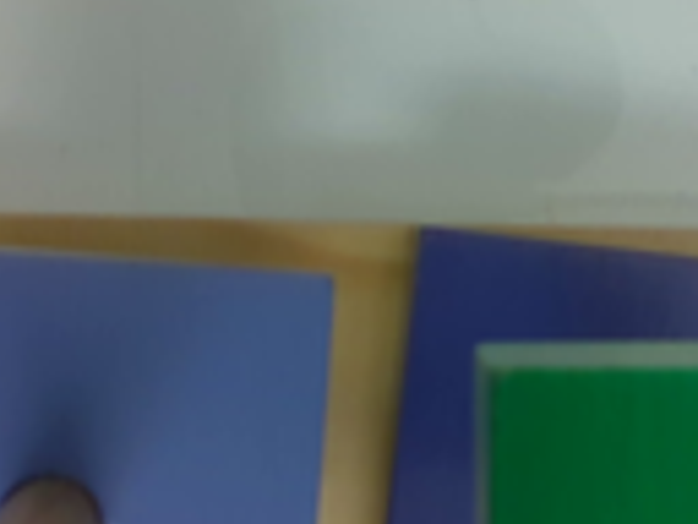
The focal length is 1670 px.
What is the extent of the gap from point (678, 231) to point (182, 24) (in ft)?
0.346

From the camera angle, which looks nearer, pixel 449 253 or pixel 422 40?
pixel 449 253

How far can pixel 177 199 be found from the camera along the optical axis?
0.330 m

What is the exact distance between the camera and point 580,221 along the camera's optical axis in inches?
13.08

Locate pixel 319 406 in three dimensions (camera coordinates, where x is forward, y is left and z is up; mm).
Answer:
(244, 4, -21)

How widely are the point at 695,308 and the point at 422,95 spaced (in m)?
0.071

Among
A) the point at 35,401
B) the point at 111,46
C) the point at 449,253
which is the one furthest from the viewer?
the point at 111,46

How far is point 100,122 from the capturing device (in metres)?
0.330

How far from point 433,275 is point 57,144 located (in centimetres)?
8.2

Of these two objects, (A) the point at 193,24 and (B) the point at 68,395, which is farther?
(A) the point at 193,24

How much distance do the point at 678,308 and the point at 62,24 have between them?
0.429 ft

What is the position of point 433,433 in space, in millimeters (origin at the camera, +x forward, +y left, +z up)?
(299, -15, -31)

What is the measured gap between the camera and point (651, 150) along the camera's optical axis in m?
0.332

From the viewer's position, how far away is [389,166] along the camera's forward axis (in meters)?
0.331

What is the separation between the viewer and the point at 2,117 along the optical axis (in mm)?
330

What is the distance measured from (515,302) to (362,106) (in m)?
0.057

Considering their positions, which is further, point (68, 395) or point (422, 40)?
point (422, 40)

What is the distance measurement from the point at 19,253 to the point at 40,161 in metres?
0.091

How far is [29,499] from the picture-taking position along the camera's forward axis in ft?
0.750

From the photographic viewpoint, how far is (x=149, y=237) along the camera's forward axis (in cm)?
32.0

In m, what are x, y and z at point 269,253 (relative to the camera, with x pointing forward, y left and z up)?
(0.317, 0.015, 0.002)

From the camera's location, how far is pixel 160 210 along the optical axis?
33.0 cm

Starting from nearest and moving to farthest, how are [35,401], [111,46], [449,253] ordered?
[35,401]
[449,253]
[111,46]
